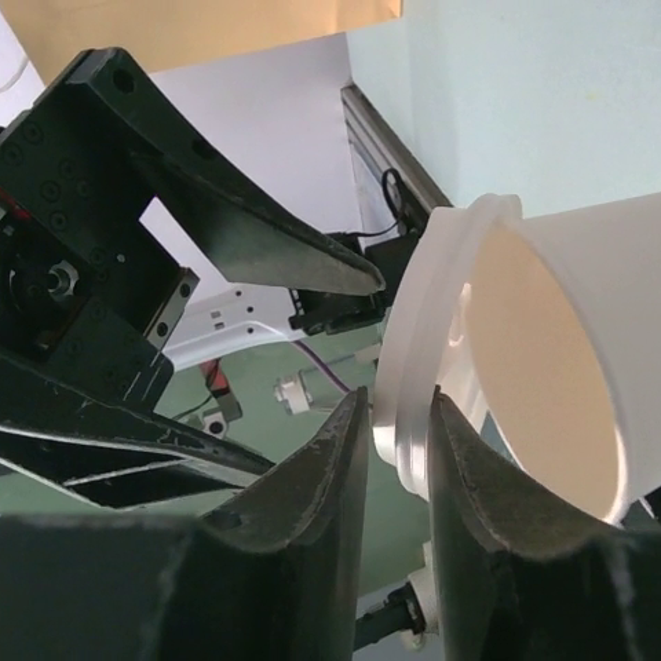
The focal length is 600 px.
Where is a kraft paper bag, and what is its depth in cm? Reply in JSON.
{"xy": [176, 33], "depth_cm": 41.3}
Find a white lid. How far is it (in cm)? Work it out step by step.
Location: (424, 361)
Opposite edges: (414, 491), (464, 209)
Size in the image = √((464 − 414)² + (491 − 209)²) = 286 px
Physical size ≈ 6.8 cm
Distance from the camera = focal length × physical size ÷ size in the image = 600 × 6.8 ÷ 286 = 14.3 cm
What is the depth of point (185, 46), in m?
0.42
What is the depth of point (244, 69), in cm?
70.2
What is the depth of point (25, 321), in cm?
19.3
